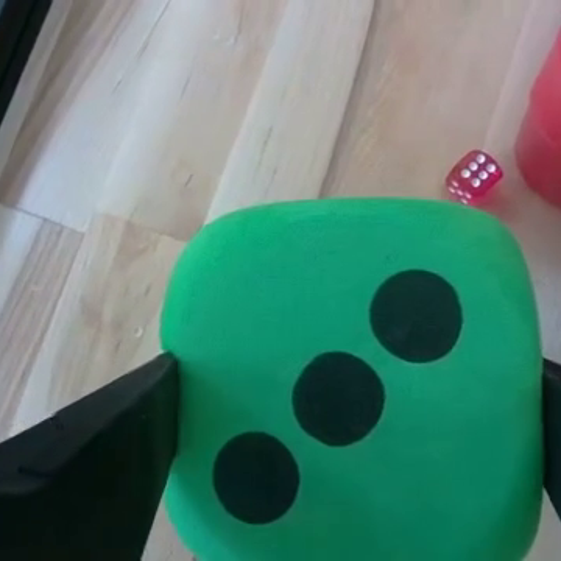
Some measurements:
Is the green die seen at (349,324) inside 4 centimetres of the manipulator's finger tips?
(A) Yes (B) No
(A) Yes
